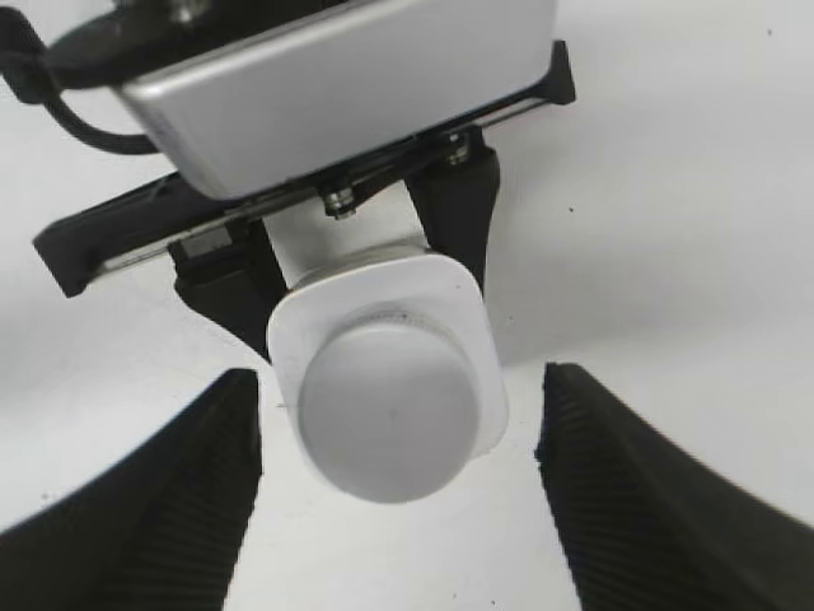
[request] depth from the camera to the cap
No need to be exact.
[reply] 13cm
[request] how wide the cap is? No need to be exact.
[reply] 4cm
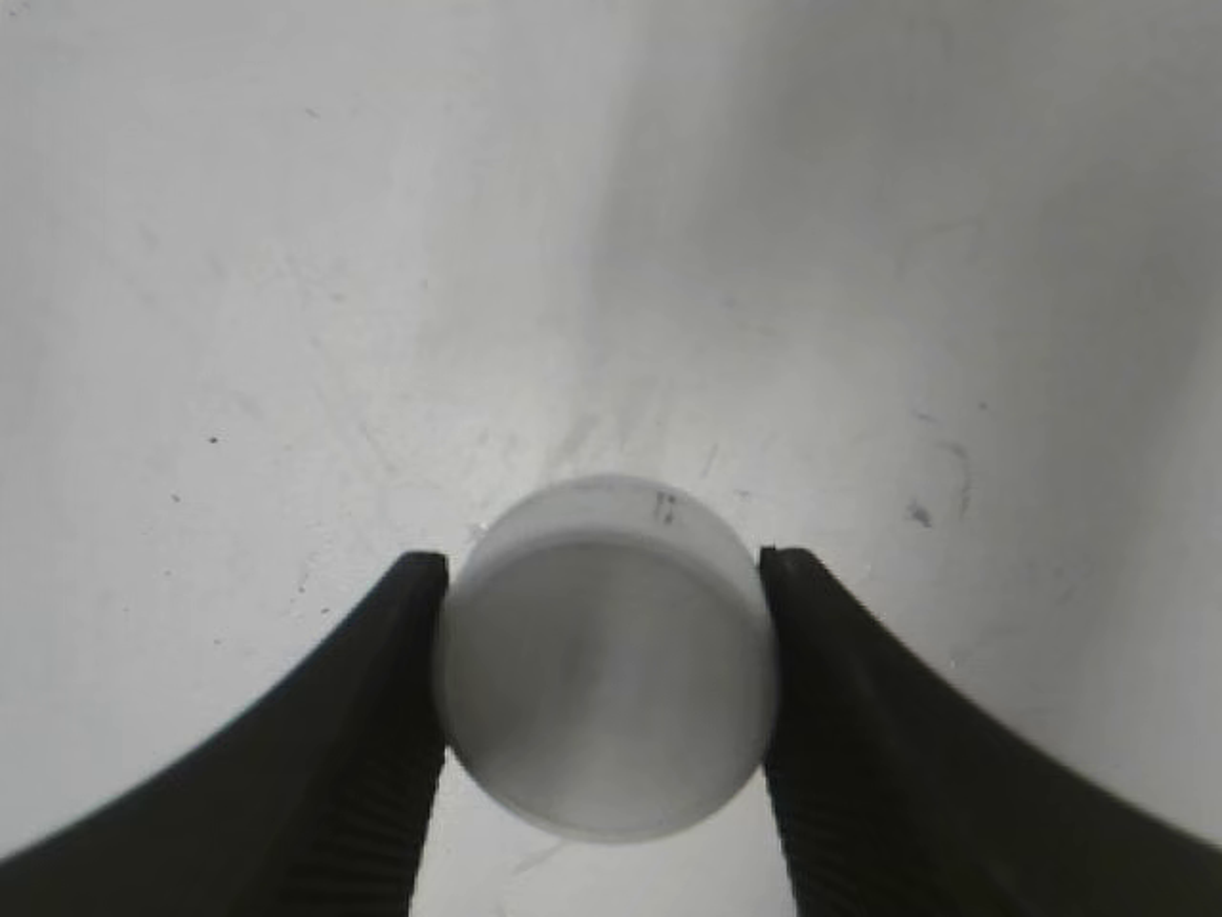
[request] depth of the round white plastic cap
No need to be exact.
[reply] 10cm
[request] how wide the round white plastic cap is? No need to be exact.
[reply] 4cm
